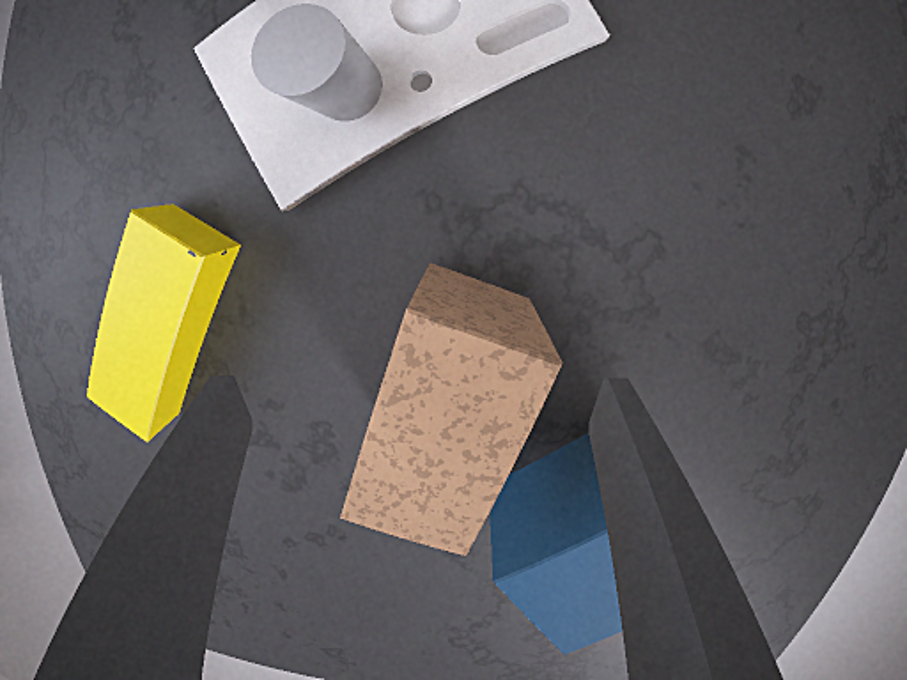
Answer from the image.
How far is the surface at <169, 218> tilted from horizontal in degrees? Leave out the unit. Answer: 90
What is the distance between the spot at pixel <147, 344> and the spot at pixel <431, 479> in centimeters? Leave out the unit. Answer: 12.1
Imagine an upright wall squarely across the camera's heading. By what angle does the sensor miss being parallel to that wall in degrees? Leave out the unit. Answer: 71
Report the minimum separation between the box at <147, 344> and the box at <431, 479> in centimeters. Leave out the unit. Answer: 7.4
